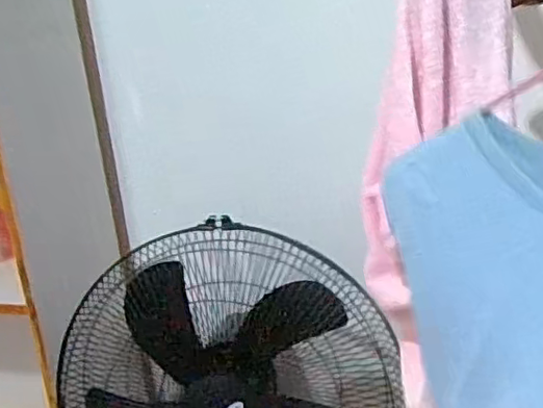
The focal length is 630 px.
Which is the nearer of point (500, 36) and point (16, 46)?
point (500, 36)

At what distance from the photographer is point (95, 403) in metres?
0.803

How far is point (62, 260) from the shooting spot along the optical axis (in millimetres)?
913

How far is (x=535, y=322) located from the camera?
336 mm

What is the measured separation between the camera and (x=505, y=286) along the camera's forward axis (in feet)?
1.136

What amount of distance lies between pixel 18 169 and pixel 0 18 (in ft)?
0.642

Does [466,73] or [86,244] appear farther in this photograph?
[86,244]

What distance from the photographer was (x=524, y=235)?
1.110ft

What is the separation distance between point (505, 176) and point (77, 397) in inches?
25.06

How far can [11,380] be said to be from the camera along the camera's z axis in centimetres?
132.0

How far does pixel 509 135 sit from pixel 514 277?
7.6 cm

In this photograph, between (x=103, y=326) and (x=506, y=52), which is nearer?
(x=506, y=52)

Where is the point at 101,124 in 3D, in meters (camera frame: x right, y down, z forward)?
(-0.278, -0.130, 1.005)

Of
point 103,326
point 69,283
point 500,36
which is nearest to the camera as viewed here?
point 500,36

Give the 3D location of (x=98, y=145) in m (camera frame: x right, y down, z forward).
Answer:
(-0.281, -0.095, 0.996)

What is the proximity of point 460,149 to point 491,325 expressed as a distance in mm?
99

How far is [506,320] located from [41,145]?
0.695 metres

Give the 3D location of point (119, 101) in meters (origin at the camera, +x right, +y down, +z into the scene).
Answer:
(-0.256, -0.172, 1.033)

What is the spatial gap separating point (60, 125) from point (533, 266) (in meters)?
0.732

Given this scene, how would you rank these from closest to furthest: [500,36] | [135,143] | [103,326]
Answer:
[500,36], [103,326], [135,143]

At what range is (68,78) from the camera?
0.910 meters

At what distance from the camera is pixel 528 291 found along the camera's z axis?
33.7cm

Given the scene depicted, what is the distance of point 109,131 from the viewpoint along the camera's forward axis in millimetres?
1032
